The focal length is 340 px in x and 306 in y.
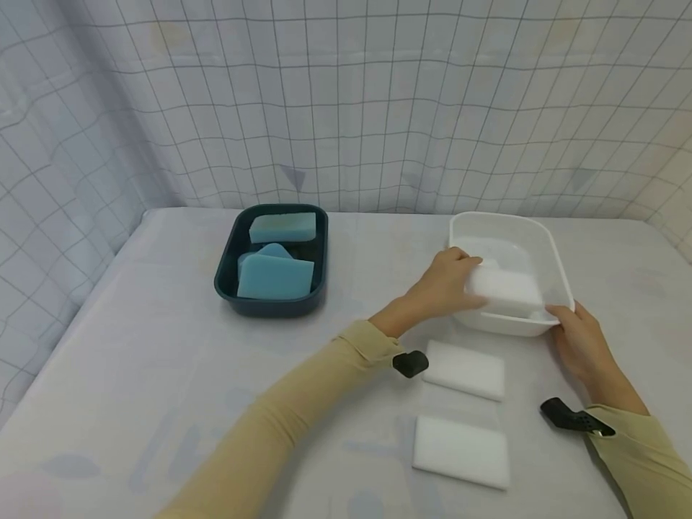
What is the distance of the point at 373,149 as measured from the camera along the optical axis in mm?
660

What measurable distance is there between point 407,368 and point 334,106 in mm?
474

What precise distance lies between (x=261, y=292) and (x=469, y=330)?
0.316m

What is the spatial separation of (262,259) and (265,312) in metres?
0.093

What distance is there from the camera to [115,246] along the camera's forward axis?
61.7 centimetres

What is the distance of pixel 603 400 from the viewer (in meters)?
0.410

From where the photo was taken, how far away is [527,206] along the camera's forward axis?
729 millimetres

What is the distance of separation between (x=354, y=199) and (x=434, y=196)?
16.6cm

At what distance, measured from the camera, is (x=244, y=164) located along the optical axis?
0.668 m

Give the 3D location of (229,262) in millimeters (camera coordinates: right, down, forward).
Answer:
(-180, 5, 523)

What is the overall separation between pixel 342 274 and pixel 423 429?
0.286 m

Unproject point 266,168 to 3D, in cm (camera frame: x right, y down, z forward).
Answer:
(-15.8, -20.0, 67.7)

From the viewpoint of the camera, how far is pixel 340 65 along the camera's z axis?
53.4 cm

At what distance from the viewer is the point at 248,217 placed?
0.590m

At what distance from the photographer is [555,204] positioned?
734 millimetres

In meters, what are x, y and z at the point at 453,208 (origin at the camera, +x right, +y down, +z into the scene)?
(0.228, -0.119, 0.742)

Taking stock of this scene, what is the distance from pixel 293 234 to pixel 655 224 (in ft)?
2.328

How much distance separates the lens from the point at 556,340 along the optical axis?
50.1 cm
